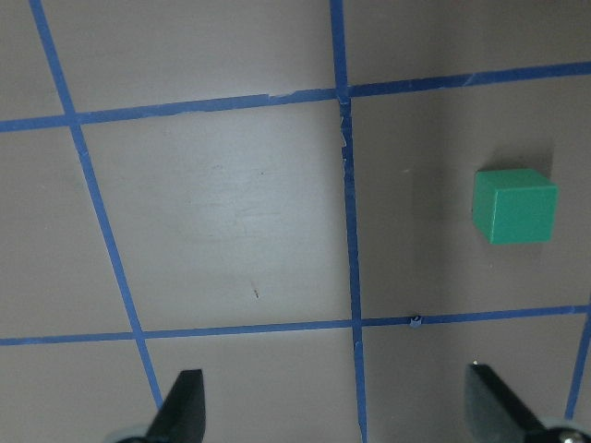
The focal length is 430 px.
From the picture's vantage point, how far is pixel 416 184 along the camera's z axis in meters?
0.39

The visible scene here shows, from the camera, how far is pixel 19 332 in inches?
18.93

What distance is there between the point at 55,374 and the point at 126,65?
371 mm

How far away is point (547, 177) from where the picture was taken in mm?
382

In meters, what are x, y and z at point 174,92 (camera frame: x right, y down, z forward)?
(-0.106, -0.111, 0.365)

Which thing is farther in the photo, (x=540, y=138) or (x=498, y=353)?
(x=498, y=353)

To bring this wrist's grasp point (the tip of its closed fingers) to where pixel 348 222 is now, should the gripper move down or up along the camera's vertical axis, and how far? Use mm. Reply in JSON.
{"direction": "up", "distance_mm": 58}

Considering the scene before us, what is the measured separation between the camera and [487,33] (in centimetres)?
33.6

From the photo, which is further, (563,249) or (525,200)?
(563,249)

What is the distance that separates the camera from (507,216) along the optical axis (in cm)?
34.5

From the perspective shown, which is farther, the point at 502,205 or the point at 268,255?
the point at 268,255

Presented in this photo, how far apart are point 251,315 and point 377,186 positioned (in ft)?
0.63

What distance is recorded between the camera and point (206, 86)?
1.187 ft

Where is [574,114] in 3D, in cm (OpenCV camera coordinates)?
(23.3, -9.1, 35.9)

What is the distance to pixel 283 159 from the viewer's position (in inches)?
15.16

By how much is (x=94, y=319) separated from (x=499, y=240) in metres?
0.41

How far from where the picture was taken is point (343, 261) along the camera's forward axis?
426 millimetres

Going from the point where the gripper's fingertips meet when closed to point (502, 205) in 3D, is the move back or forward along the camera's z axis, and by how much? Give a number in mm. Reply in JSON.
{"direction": "forward", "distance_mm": 182}

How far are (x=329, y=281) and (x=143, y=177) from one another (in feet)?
0.68

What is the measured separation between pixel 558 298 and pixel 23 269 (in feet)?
1.81

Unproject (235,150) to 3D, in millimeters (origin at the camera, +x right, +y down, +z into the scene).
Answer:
(-56, -65, 384)

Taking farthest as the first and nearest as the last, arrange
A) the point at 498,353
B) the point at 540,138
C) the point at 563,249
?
the point at 498,353
the point at 563,249
the point at 540,138

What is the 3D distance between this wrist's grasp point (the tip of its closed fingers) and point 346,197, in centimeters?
25.3

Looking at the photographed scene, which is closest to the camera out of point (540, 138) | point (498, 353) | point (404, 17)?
point (404, 17)

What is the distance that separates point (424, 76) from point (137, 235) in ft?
0.99

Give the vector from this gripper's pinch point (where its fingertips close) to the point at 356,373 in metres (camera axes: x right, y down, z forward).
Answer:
(0.054, 0.112, 0.323)

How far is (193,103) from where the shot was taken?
36.8 cm
